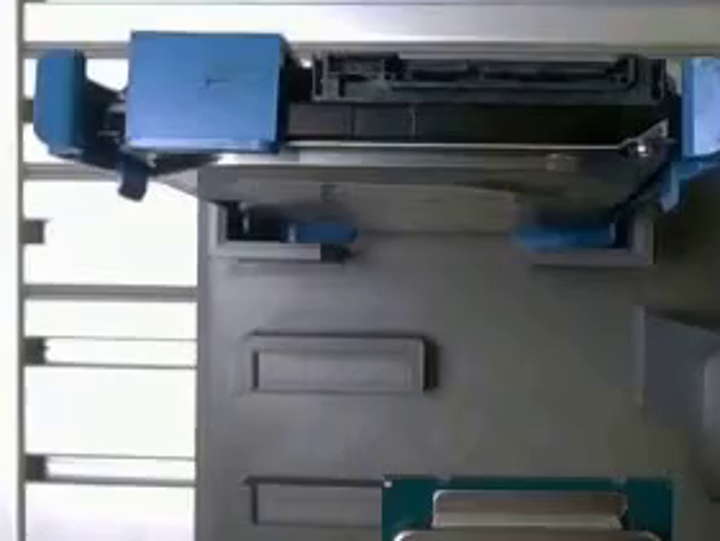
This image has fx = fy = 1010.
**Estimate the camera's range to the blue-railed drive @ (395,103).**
174mm.

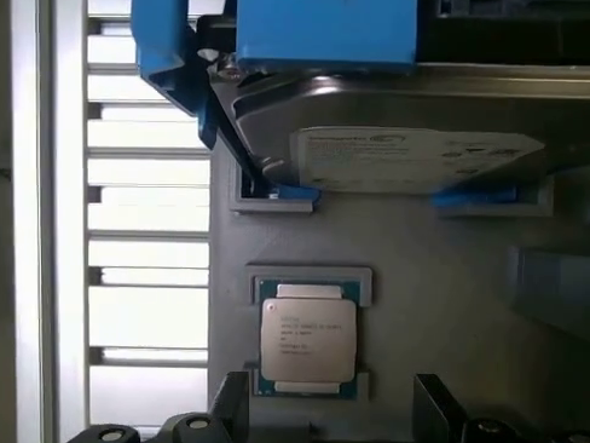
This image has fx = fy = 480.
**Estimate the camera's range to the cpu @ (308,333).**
208mm.

